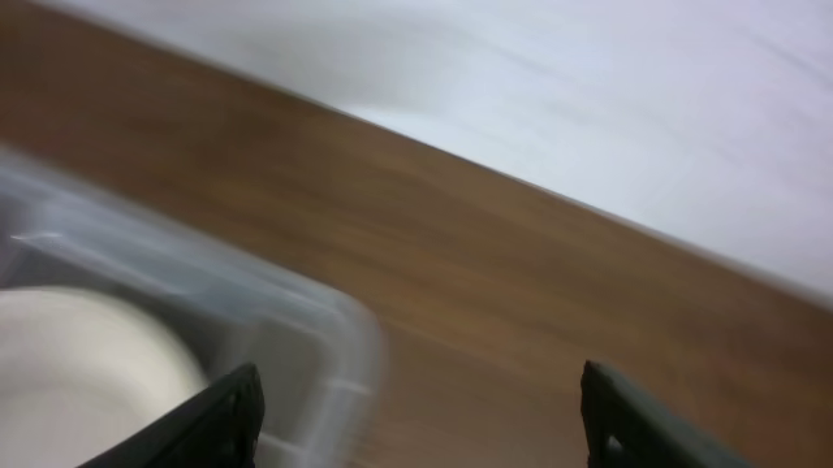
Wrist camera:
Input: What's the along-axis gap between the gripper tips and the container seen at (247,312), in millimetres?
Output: Estimated 176 mm.
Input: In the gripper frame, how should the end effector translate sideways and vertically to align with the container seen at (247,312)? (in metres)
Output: Move the gripper 0.118 m to the left and 0.105 m down.
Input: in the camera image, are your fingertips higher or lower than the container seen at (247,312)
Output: In the camera image, the fingertips appear lower than the container seen at (247,312).
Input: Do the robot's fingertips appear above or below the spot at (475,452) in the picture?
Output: In the picture, the robot's fingertips are above the spot at (475,452).
